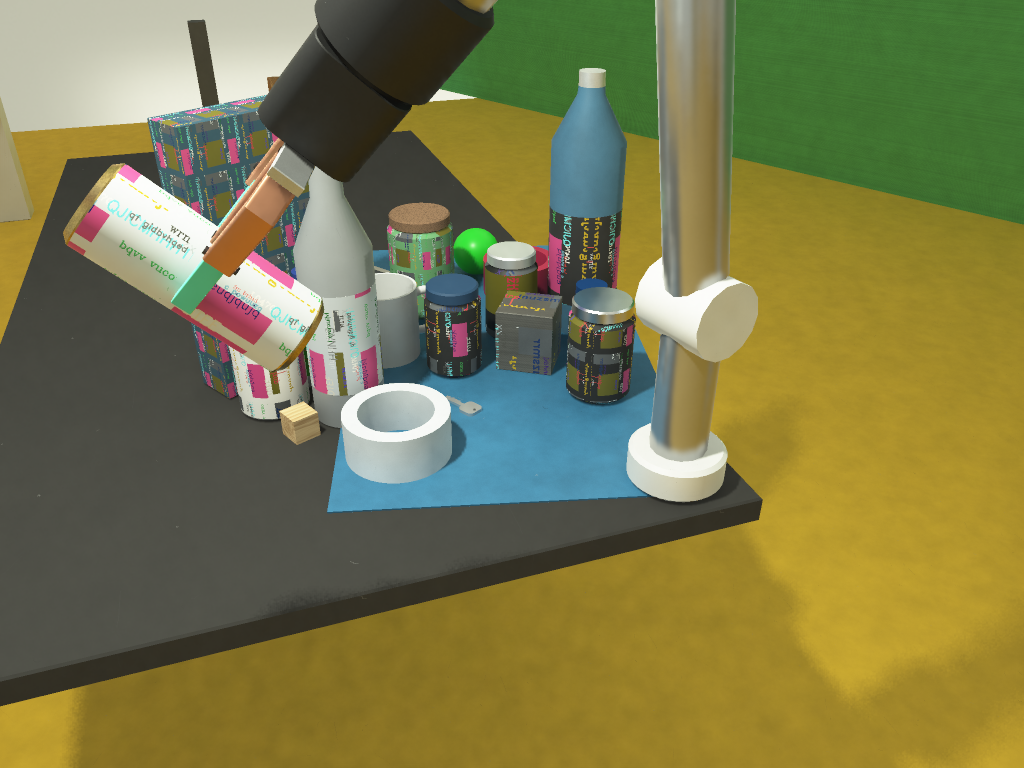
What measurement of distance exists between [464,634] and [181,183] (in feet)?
3.397

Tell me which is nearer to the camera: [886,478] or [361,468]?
[361,468]

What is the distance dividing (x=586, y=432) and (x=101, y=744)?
1045 millimetres

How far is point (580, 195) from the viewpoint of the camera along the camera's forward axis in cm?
97.3

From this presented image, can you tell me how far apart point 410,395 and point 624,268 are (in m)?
2.302

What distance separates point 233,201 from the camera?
0.852m

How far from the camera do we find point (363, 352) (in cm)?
84.9

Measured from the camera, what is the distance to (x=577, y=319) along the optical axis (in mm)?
888

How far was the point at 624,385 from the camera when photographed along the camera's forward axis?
92.0 centimetres

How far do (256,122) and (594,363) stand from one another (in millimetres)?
421

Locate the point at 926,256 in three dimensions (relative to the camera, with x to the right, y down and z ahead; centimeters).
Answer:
(155.7, -47.9, 316.8)

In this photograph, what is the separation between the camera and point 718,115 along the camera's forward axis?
1.981 feet

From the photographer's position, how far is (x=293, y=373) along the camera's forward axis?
0.882m

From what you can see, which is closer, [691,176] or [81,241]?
[81,241]

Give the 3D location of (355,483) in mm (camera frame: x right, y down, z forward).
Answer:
(-149, 95, 804)

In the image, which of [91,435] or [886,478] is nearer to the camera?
[91,435]

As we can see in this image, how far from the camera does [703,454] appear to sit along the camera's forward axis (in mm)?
783
